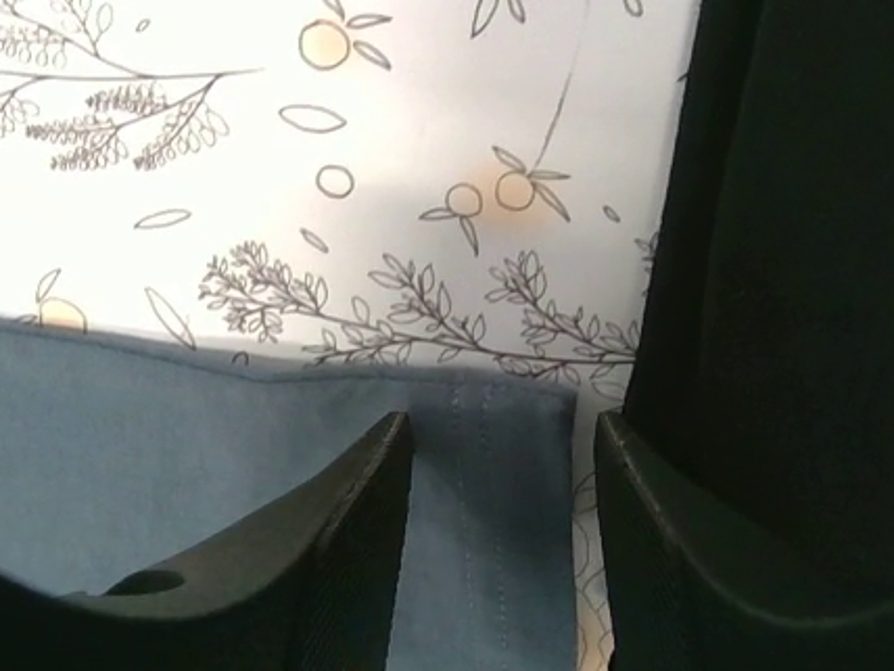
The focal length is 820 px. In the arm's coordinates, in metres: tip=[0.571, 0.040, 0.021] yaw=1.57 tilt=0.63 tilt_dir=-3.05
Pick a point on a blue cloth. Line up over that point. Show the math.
Blue cloth: pixel (59, 460)
Going straight down, the gripper lands at: (502, 421)
Offset right in the image ≈ -0.089 m
Offset up in the image ≈ -0.012 m
Image right, in the arm's axes = (cos(yaw), sin(yaw)) = (cos(1.57), sin(1.57)) = (0.001, 1.000)
Image up, in the arm's axes = (-sin(yaw), cos(yaw)) = (-1.000, 0.001)
Move = offset right × image right + offset up × image up = -0.089 × (0.001, 1.000) + (-0.012) × (-1.000, 0.001) = (0.012, -0.089) m
Target = tip + move = (0.571, 0.040) + (0.012, -0.089) = (0.583, -0.049) m
Distance to move = √(0.012² + (-0.089)²) = 0.090 m
Lined up before the move (within 0.02 m)? 0.090 ≥ 0.02, so no
